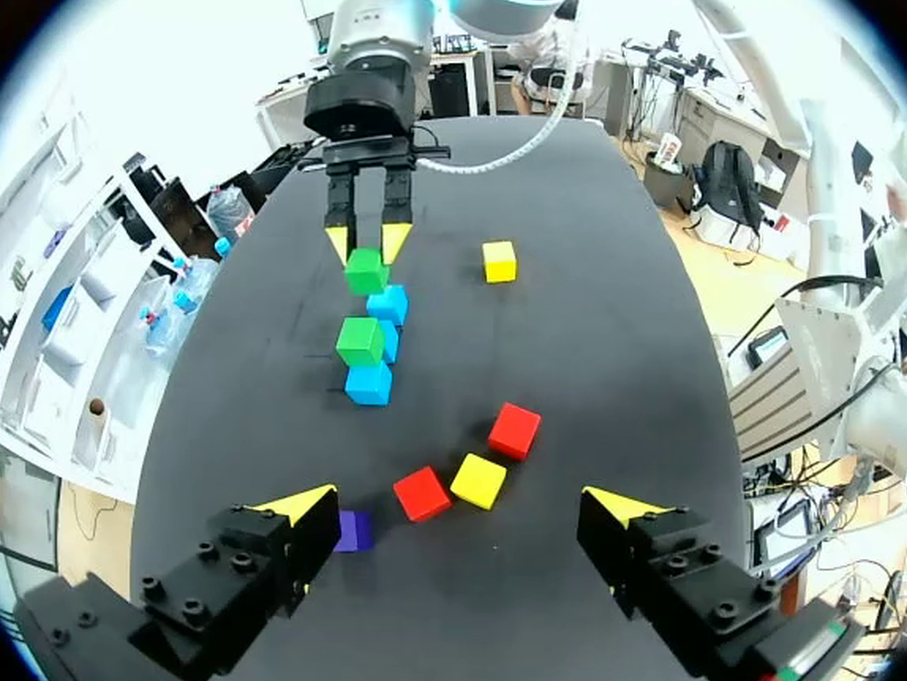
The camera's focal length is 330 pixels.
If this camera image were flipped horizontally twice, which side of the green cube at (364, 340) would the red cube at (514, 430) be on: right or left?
right
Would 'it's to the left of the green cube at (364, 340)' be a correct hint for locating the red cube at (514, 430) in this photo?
no
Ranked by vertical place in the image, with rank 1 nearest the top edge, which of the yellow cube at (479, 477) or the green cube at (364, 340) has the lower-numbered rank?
the green cube
